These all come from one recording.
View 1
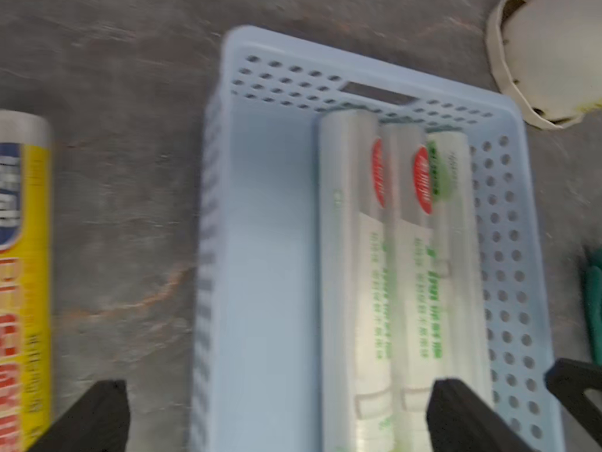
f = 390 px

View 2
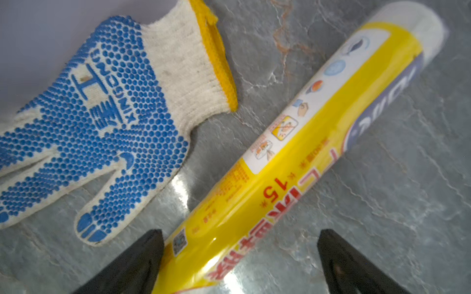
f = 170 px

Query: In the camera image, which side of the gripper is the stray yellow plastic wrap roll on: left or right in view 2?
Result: Right.
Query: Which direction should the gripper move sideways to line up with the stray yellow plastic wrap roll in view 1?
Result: Left.
